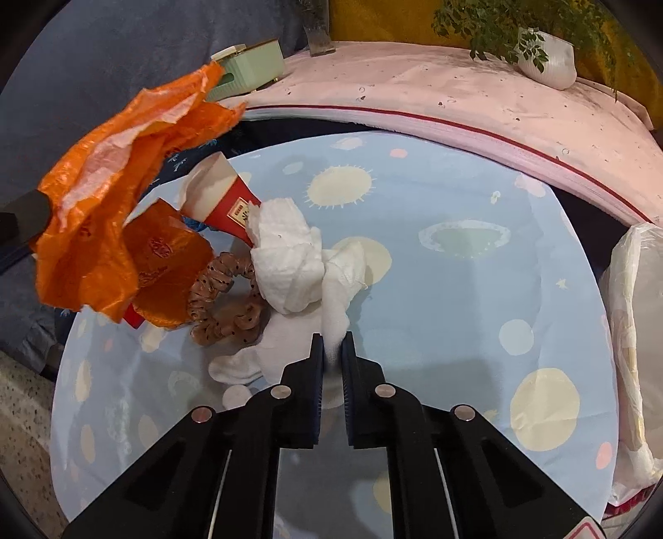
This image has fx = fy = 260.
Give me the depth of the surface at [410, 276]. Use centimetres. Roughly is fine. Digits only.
16
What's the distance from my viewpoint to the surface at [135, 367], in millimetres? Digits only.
176
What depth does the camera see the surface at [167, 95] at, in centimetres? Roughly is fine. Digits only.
7
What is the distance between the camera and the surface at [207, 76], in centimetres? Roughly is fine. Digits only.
7
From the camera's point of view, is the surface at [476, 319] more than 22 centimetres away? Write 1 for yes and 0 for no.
0
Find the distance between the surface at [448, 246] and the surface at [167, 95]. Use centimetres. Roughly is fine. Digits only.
19
